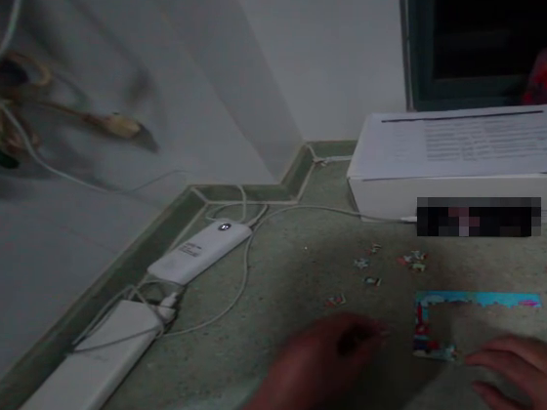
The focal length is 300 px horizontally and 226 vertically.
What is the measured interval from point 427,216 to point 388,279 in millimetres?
137

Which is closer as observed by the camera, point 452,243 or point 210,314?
point 452,243

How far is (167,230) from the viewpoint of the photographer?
595 mm

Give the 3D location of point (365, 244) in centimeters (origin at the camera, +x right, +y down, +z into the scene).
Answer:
(13.6, 7.7, 44.4)

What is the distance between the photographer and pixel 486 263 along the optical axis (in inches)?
13.17

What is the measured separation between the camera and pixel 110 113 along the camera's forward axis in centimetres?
52.9

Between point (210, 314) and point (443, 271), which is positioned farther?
point (210, 314)

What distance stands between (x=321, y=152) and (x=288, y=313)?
439 mm

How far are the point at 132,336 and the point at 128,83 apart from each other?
407 millimetres

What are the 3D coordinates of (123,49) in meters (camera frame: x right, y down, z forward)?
(-0.146, -0.221, 0.436)

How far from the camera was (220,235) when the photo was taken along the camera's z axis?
21.42 inches

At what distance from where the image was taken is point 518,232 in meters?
0.323

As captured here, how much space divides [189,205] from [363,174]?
349 mm

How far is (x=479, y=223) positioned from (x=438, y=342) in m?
0.217

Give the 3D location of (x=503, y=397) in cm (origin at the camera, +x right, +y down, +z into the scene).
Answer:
(18.6, 21.7, 18.9)

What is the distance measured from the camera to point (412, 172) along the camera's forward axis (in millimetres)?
375

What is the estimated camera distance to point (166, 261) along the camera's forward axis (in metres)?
0.532

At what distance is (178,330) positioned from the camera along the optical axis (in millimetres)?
451

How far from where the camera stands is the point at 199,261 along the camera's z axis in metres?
0.516

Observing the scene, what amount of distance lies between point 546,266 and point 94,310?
613 millimetres
